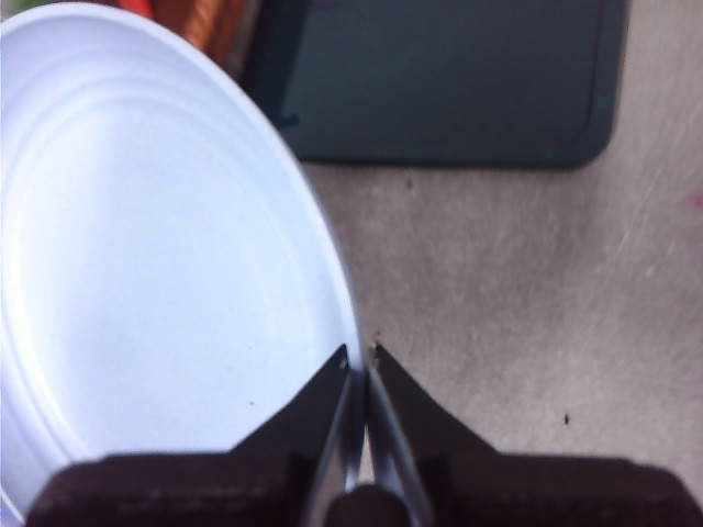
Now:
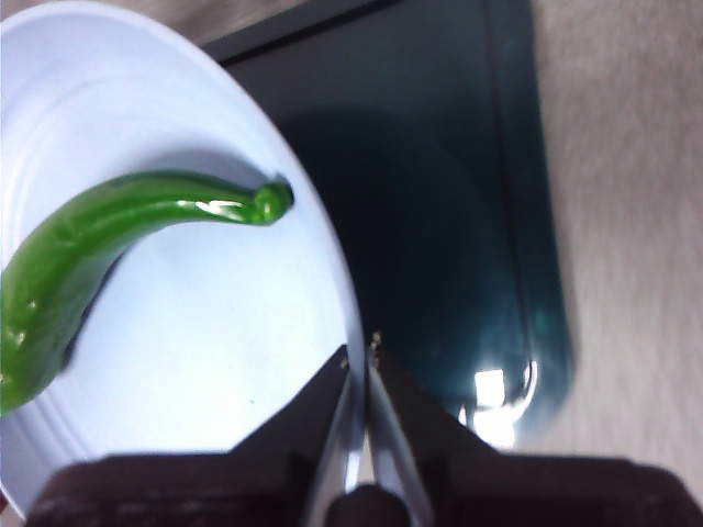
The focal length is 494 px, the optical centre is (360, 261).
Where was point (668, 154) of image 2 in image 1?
[679, 38]
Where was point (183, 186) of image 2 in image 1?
out of view
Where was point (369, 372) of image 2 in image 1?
on the gripper
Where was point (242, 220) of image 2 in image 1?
out of view
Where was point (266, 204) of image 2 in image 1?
out of view
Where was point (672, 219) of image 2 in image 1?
[675, 69]
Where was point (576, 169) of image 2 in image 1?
[629, 40]
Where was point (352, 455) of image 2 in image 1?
moved
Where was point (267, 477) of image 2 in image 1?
on the gripper
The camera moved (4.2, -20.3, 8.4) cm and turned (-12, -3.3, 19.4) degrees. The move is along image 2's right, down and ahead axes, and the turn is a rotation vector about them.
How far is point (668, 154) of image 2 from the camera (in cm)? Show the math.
Match in image 1: (679, 38)
Lens distortion: small
With the camera's turn undone = (679, 38) rotated by (12, 3.3, -19.4) degrees = (644, -238)
Parallax in y = -238 - 154 = -392 px
Pixels from centre = -238 - 261 = -499 px
Depth = (focal length * move down - pixels from centre * move ahead) / parallax = (494 * (-20.3) - (-499) * 8.4) / (-392) = (-10028.2 - (-4191.6)) / (-392) = -5836.6 / (-392) = 14.9 cm
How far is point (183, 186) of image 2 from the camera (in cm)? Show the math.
Match in image 1: out of view, so can't triangulate
Estimated depth: about 14.6 cm
